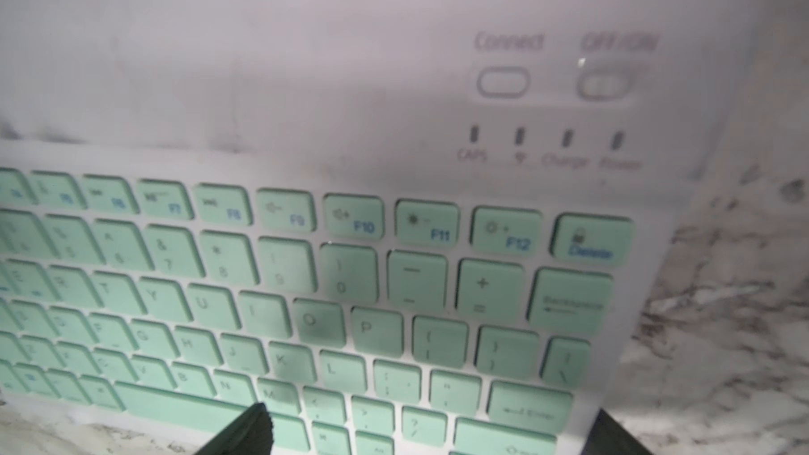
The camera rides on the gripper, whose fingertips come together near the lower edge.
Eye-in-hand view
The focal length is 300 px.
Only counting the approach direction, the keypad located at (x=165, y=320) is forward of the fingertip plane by 1.7 cm.
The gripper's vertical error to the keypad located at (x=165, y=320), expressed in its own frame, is 2.5 cm up.
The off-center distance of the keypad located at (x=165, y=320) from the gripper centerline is 8.6 cm to the left.
